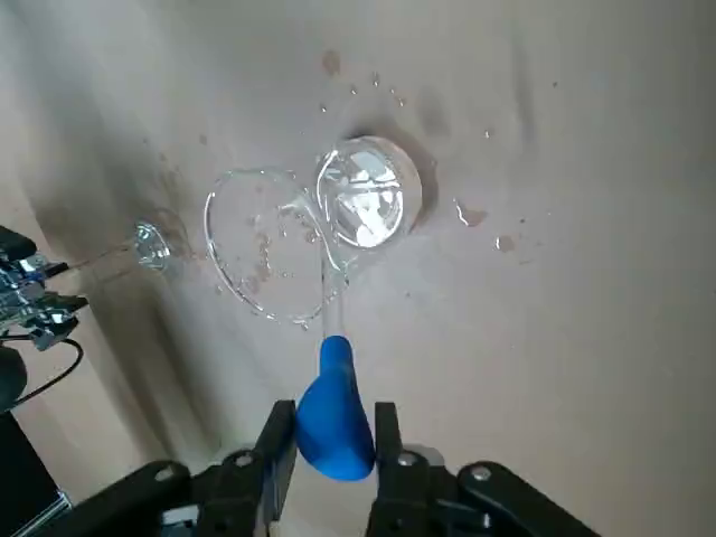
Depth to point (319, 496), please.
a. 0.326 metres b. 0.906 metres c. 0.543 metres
c
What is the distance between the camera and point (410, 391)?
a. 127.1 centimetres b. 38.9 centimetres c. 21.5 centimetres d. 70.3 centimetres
b
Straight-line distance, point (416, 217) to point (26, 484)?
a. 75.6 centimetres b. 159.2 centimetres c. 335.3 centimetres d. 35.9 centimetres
b
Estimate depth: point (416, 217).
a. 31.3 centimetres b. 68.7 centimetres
a
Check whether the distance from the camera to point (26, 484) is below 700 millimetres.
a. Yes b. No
b
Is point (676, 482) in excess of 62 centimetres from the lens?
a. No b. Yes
a
